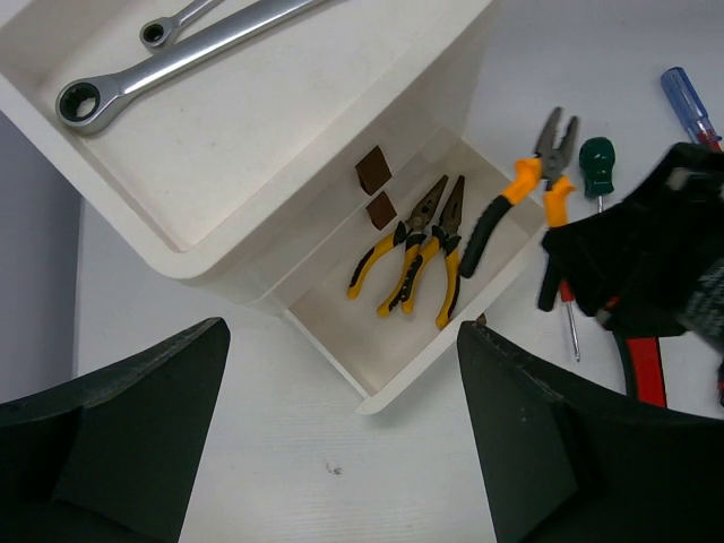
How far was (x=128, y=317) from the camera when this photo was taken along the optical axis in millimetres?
497

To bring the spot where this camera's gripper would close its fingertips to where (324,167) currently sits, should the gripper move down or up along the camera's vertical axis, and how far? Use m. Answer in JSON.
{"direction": "up", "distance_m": 0.078}

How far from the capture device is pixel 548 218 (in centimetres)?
30.1

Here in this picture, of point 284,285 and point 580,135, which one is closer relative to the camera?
point 284,285

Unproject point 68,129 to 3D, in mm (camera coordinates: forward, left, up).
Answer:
(265, 175, 91)

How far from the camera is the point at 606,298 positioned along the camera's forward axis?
22.3 cm

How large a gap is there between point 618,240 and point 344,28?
0.642 feet

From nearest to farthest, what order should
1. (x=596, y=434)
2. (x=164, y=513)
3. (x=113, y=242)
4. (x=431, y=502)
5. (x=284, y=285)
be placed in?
(x=596, y=434) < (x=164, y=513) < (x=284, y=285) < (x=431, y=502) < (x=113, y=242)

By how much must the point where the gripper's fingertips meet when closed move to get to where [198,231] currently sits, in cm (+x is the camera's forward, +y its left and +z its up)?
(10.1, 8.5, 4.4)

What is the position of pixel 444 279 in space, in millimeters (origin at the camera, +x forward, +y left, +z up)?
(470, -92, -1)

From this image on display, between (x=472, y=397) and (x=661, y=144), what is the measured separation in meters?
0.49

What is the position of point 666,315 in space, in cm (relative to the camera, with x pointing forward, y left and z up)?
(20.8, -14.7, -1.7)

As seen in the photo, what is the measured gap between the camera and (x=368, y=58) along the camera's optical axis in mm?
259

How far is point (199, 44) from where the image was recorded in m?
0.27

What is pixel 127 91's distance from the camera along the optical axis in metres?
0.26

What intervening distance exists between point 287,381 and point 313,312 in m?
0.08

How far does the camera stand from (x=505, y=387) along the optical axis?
10.2 cm

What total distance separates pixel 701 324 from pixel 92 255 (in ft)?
1.86

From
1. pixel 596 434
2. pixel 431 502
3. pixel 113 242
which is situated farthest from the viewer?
pixel 113 242

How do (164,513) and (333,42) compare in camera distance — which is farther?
(333,42)

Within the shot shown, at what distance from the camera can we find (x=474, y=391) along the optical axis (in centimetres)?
12.9

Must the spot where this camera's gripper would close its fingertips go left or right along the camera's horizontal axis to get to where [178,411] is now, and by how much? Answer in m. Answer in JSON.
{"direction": "left", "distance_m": 0.040}

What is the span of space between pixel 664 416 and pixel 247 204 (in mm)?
213

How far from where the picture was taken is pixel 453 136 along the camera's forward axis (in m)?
0.40

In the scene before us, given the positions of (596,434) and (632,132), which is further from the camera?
(632,132)

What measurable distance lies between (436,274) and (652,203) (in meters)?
0.28

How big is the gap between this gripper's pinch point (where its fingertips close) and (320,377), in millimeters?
328
